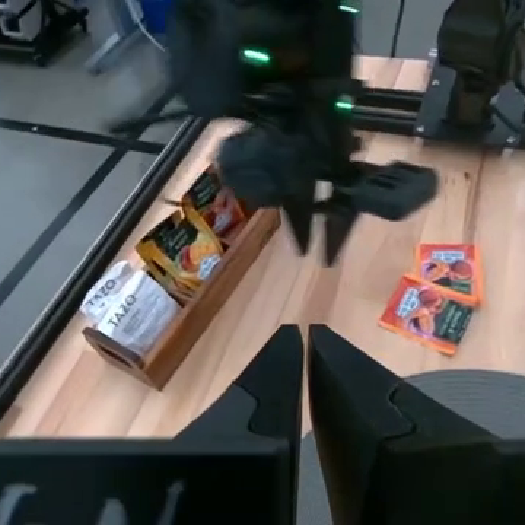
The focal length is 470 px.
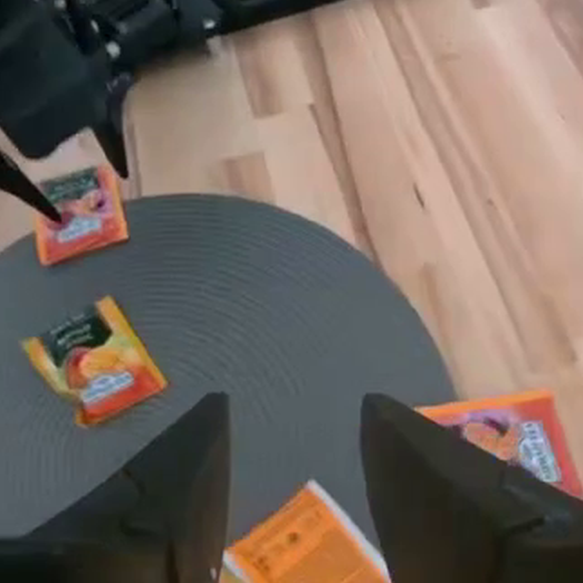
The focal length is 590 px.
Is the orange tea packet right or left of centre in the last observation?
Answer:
left
